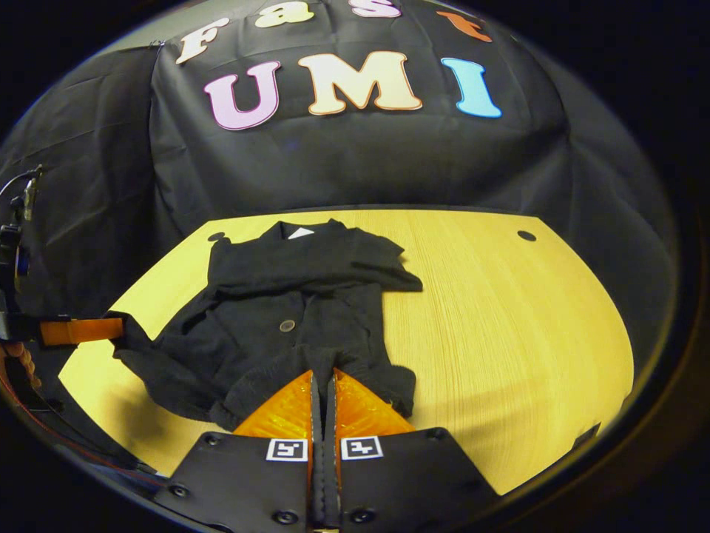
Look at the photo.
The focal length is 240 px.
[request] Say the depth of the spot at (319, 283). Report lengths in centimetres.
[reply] It's roughly 32.6 centimetres from the lens.
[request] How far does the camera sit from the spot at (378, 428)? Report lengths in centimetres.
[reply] Approximately 7.7 centimetres.
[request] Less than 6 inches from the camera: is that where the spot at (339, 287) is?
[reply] no
